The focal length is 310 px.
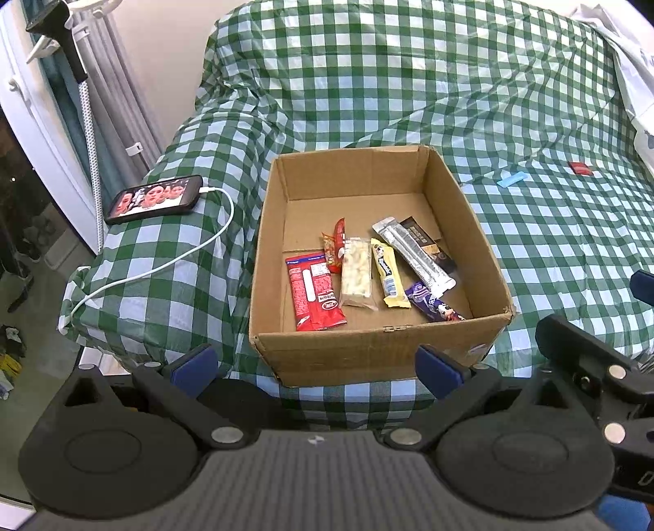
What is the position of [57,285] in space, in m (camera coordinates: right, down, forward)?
(-1.054, 0.050, 0.887)

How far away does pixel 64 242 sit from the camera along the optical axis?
3.170ft

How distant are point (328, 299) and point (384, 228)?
14.8 cm

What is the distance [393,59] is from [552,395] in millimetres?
744

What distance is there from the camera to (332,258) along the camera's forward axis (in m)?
0.44

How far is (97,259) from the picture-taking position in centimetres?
33.2

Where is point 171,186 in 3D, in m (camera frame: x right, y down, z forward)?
(-0.216, -0.128, 0.398)

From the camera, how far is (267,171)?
0.65 meters

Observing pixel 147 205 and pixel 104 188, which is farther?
pixel 104 188

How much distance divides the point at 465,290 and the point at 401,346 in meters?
0.16

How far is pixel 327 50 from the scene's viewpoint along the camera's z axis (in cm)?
57.4

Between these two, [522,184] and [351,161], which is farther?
[522,184]

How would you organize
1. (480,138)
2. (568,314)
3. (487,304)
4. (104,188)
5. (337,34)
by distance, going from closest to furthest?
(487,304)
(568,314)
(337,34)
(480,138)
(104,188)

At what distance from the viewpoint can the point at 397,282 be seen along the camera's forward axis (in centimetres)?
38.8

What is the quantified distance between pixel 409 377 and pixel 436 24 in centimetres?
75.4

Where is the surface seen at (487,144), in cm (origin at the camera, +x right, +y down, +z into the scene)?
(41.0, -31.0, 60.6)

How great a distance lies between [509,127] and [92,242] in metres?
1.39

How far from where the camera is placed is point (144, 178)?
1.445 feet

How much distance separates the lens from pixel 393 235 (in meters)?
0.44

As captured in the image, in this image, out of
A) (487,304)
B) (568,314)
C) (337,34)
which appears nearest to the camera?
(487,304)

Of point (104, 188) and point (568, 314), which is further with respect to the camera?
point (104, 188)

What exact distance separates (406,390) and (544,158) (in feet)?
2.30

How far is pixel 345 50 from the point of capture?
0.57 m
